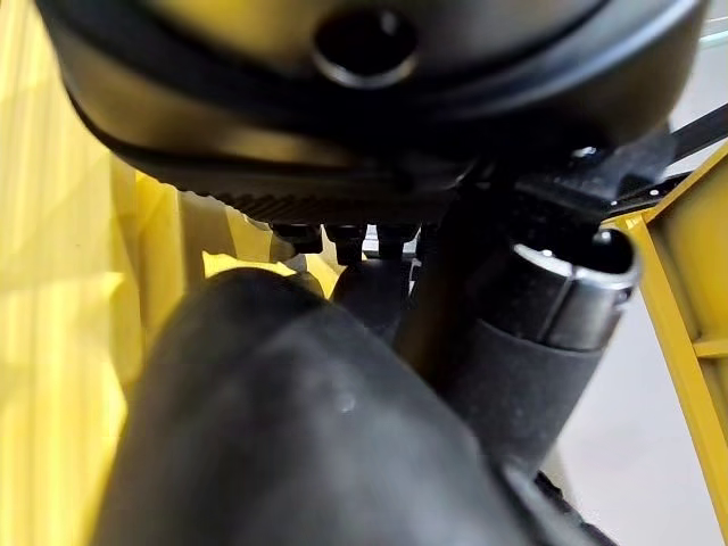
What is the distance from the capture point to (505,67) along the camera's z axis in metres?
0.040

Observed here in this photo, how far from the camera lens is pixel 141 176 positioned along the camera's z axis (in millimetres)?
91

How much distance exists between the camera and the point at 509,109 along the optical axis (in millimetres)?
43

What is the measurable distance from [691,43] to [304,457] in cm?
8.3

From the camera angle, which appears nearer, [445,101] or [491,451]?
[445,101]

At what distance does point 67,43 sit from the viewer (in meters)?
0.041

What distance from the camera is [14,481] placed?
0.077 metres

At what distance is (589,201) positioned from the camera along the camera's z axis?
50 mm

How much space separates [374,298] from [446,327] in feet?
0.243

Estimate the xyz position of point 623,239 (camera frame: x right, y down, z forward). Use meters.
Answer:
(0.041, -0.008, 0.057)

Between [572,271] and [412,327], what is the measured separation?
31mm

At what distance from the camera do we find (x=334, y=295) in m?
0.142

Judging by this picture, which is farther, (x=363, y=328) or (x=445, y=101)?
(x=363, y=328)

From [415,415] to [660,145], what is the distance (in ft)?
0.194

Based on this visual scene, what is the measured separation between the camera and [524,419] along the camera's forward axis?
6.0 centimetres

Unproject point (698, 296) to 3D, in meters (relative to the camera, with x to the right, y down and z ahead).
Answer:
(0.375, 0.008, 0.398)

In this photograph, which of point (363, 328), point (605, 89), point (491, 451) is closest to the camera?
point (605, 89)

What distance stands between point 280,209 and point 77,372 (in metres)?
0.070

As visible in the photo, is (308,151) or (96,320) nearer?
(308,151)

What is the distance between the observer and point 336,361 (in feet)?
0.251

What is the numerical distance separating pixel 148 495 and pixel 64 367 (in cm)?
4.0

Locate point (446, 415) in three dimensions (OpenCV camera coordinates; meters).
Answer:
(0.013, 0.024, 0.065)

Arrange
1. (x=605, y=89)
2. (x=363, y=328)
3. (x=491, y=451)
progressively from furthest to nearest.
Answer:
1. (x=363, y=328)
2. (x=491, y=451)
3. (x=605, y=89)
